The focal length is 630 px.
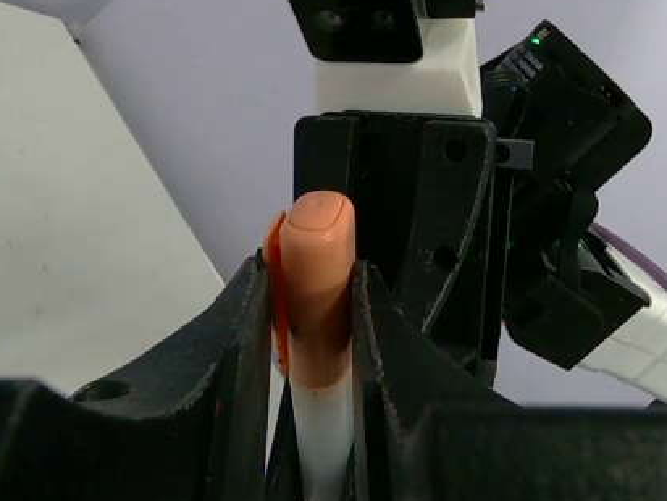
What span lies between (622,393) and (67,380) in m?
0.61

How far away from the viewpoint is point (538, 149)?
266 mm

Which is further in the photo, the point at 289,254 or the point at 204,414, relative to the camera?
the point at 289,254

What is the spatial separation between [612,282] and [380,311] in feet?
0.78

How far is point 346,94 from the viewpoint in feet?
0.73

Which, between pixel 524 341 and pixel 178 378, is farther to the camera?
pixel 524 341

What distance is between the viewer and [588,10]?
0.71m

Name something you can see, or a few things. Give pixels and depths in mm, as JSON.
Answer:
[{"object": "orange cap", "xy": [317, 270], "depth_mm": 131}, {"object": "white barrel", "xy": [320, 458], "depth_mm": 161}]

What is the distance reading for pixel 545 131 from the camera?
0.26m

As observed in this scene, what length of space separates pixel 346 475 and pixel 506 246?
0.10m

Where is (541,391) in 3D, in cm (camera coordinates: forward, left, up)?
(78.7, -25.6, -17.3)

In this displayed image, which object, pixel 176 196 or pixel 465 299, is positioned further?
pixel 176 196

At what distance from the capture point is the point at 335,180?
20.0cm

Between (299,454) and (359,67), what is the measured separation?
0.420 feet

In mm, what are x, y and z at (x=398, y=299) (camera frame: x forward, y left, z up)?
(184, -19, -14)

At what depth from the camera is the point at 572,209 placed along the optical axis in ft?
0.95

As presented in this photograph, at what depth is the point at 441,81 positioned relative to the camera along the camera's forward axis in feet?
0.69

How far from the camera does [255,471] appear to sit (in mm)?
106
